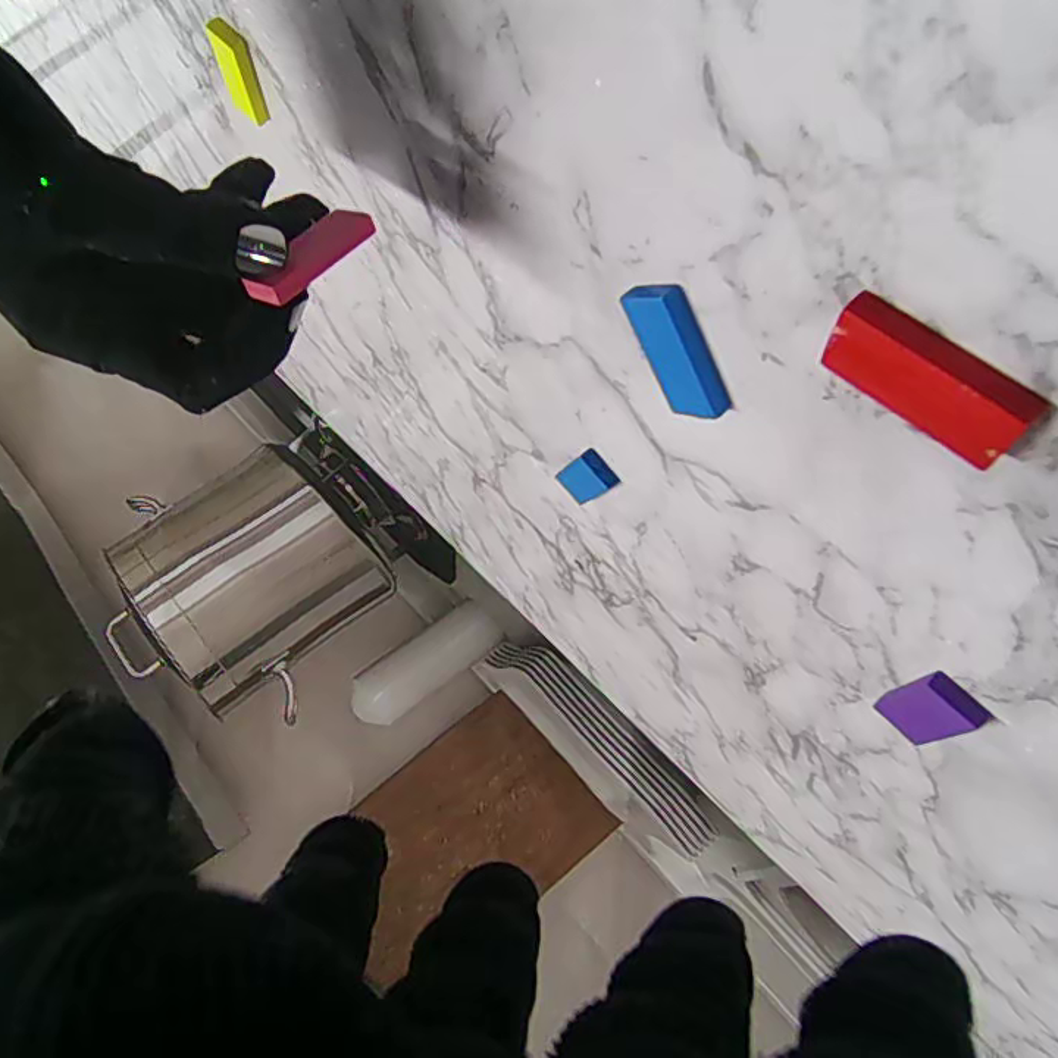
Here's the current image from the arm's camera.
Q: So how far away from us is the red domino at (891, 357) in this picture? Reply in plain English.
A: The distance from the camera to the red domino at (891, 357) is 0.171 m.
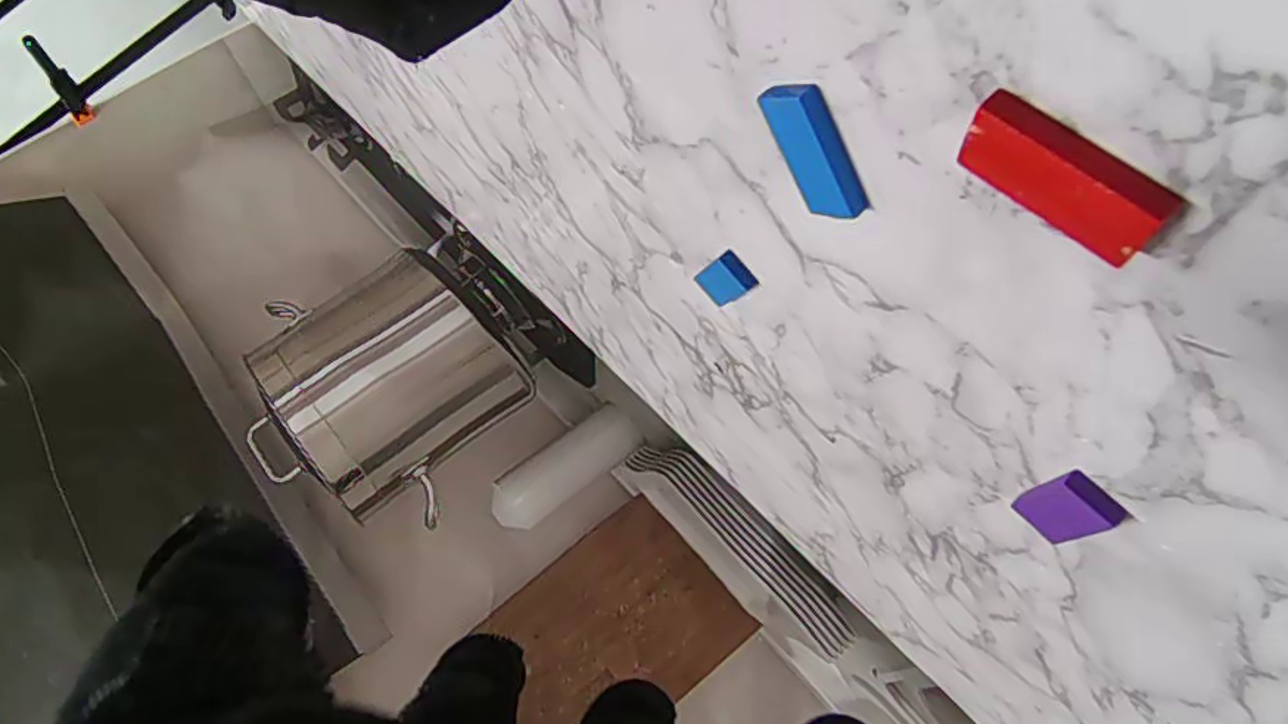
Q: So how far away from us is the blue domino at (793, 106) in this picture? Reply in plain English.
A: The distance from the camera to the blue domino at (793, 106) is 0.230 m.
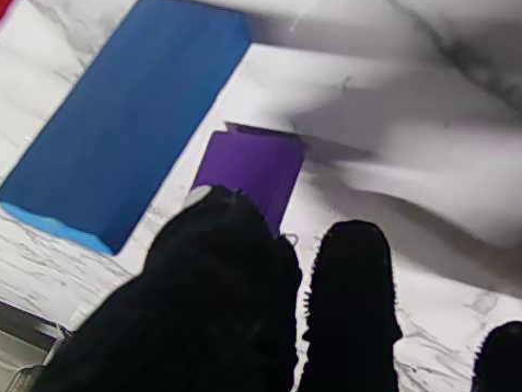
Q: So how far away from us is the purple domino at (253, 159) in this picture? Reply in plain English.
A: The distance from the camera to the purple domino at (253, 159) is 0.114 m.
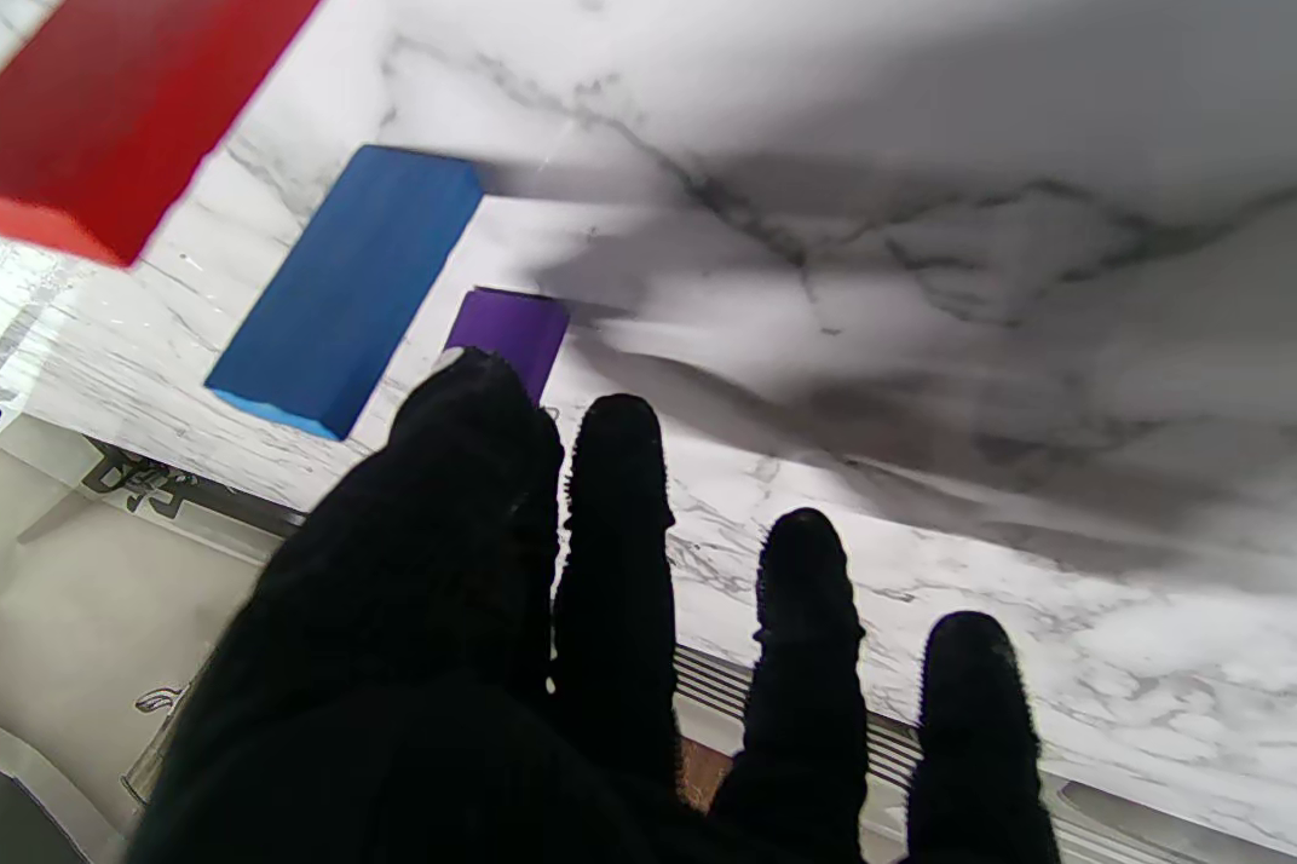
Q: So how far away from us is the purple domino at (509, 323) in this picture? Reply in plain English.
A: The distance from the camera to the purple domino at (509, 323) is 0.112 m.
